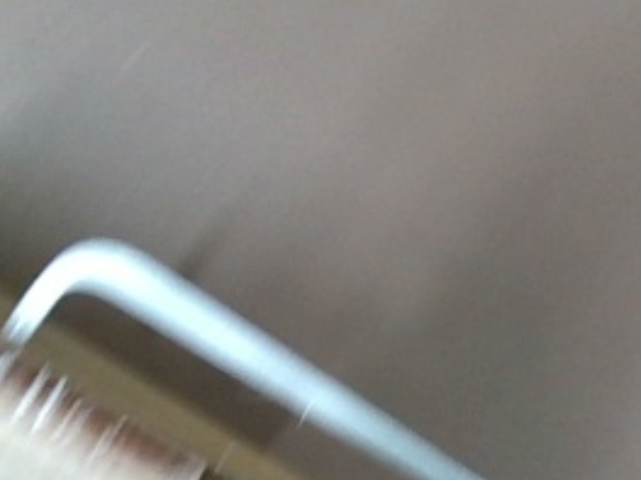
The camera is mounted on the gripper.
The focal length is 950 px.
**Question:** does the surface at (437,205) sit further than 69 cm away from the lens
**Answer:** nope

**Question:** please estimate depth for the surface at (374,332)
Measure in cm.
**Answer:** Roughly 43.9 cm.

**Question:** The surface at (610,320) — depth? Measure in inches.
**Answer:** 18.0 in.

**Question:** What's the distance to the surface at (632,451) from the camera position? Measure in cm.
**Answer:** The depth is 46.0 cm.

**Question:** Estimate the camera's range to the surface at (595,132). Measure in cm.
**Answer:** Somewhere near 45.2 cm.

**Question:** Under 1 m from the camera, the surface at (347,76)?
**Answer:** yep

